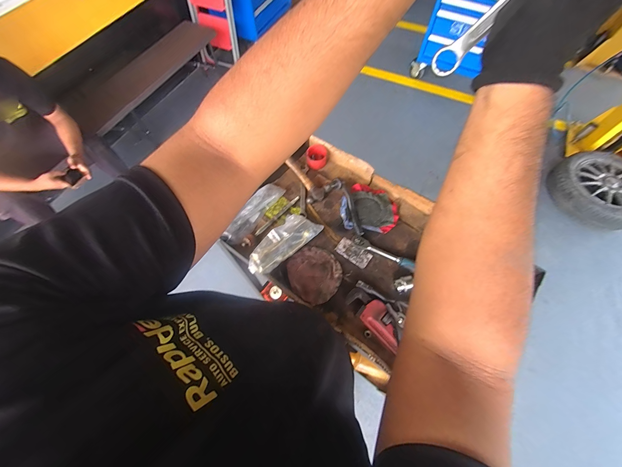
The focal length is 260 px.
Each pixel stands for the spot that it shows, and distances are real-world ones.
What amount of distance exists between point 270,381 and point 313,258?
51.0cm

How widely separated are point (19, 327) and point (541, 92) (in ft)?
1.200

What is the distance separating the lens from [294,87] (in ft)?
0.719

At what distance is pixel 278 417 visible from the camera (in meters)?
0.227

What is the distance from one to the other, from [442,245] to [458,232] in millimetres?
18

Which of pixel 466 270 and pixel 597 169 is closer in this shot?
pixel 466 270

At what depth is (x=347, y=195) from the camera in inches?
32.90

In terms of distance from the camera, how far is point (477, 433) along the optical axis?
18.4 cm

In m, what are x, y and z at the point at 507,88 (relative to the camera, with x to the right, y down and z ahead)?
(0.149, -0.110, 0.202)

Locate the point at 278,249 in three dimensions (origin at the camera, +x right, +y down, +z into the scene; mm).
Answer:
(-89, 44, 722)

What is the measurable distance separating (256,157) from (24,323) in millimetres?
194

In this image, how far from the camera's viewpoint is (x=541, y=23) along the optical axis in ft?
0.598

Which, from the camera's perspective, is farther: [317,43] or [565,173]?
[565,173]

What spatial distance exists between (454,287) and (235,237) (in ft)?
2.121

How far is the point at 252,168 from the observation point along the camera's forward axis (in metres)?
0.257

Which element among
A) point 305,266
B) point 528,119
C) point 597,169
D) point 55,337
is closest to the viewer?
point 55,337

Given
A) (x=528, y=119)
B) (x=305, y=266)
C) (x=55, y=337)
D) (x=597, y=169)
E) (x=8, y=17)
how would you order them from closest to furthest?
(x=55, y=337), (x=528, y=119), (x=305, y=266), (x=8, y=17), (x=597, y=169)

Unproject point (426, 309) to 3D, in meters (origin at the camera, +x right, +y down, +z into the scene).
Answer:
(0.104, 0.069, 0.242)

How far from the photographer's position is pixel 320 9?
0.197 metres

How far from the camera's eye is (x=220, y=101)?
0.227m

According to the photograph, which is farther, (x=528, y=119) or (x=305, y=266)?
(x=305, y=266)

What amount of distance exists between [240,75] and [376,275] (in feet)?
2.052

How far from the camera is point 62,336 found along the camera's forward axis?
15.6 centimetres
